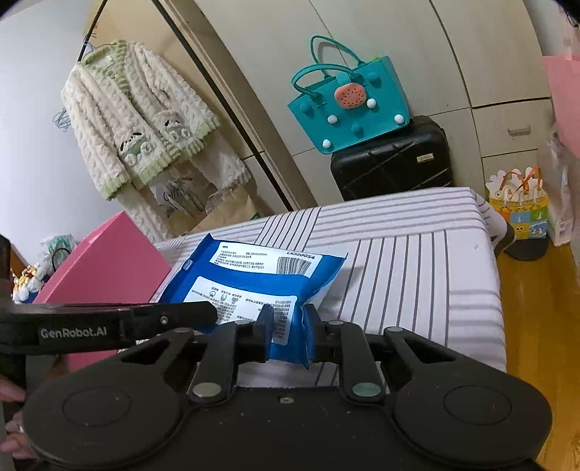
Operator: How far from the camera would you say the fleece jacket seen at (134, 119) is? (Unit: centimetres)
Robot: About 81.3 cm
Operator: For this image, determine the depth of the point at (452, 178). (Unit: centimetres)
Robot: About 63.2 cm
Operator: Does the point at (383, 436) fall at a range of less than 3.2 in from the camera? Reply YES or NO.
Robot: YES
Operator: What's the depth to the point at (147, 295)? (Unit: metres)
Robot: About 0.324 m
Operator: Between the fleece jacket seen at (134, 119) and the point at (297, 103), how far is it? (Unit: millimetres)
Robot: About 626 mm
